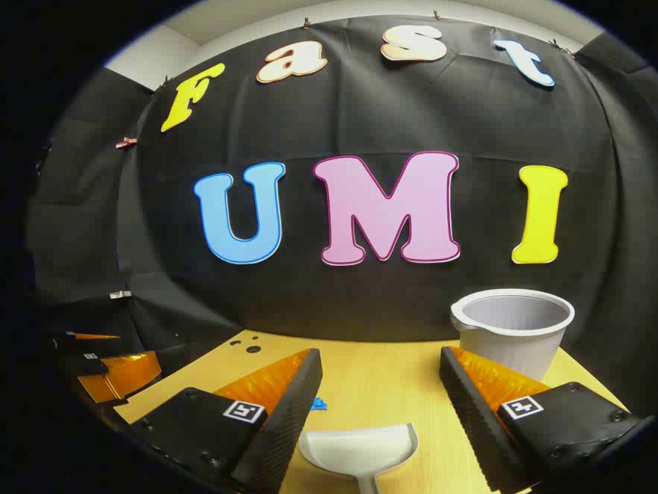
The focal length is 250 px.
measured depth of the bin seen at x=514, y=331:
23 centimeters.
the point at x=558, y=254 camera distance:
41 centimeters.
the point at x=287, y=287 depth value:
65 centimeters.
direct distance the bin seen at x=514, y=331–the point at x=425, y=294:
33 centimeters.
depth of the point at x=425, y=294:
55 centimeters.
true distance the point at x=369, y=177 to the point at x=351, y=122:
17 centimeters.
point-to-point distance the point at x=558, y=254–the point at x=300, y=184:
72 centimeters.
range to the point at x=369, y=177:
52 centimeters.
